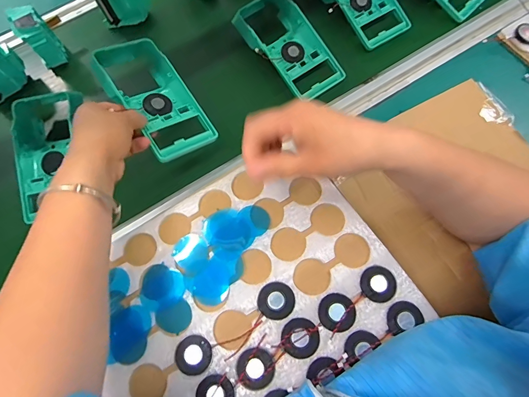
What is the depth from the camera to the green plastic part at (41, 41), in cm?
53.5
